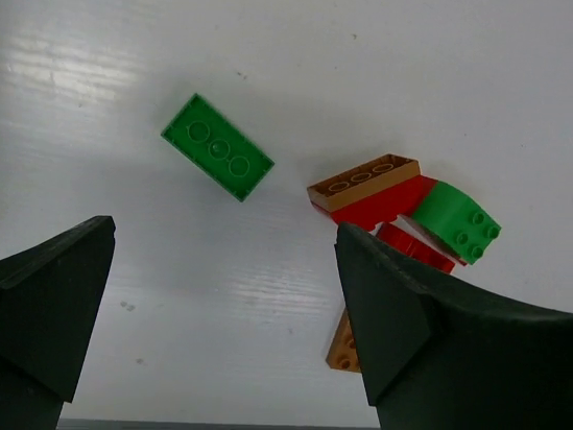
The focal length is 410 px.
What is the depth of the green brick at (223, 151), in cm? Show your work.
Physical size ≈ 6.4 cm
Edges: (178, 114), (259, 182)
Size in the image = sqrt((259 - 178)^2 + (182 - 114)^2) = 106 px
Depth = focal length * physical size / size in the image = 410 * 6.4 / 106 = 24.8 cm
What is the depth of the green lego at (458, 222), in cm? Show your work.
Physical size ≈ 5.1 cm
Edges: (426, 196), (488, 245)
Size in the image = sqrt((488 - 426)^2 + (245 - 196)^2) = 79 px
Depth = focal length * physical size / size in the image = 410 * 5.1 / 79 = 26.5 cm
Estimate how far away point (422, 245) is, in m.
0.273
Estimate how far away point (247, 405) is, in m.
0.293
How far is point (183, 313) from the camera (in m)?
0.269
